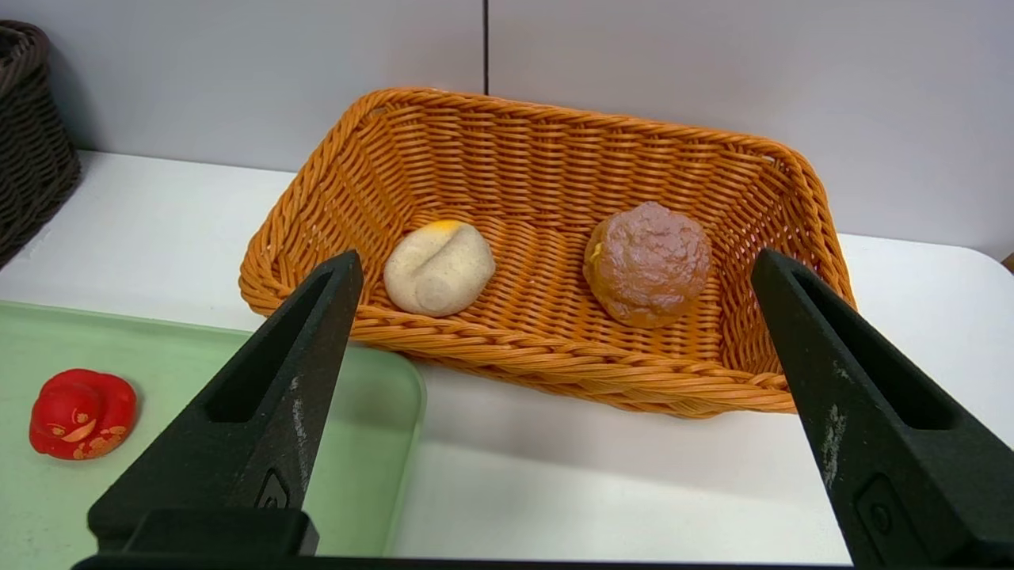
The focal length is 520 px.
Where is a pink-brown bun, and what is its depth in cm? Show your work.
Pixel: (649, 264)
Edge pixels: (589, 240), (701, 291)
Apparent size = √((701 - 589)² + (291 - 240)²) = 123 px
Real size ≈ 7.3 cm
Distance = focal length × real size / apparent size = 520 × 7.3 / 123 = 30.9 cm
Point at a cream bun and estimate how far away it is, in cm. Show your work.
Pixel: (439, 267)
Edge pixels: (388, 295), (488, 245)
Apparent size = √((488 - 388)² + (295 - 245)²) = 112 px
Real size ≈ 6.7 cm
Distance = focal length × real size / apparent size = 520 × 6.7 / 112 = 31.1 cm
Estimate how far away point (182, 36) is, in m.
0.350
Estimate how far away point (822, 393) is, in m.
0.095
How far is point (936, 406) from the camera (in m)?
0.080
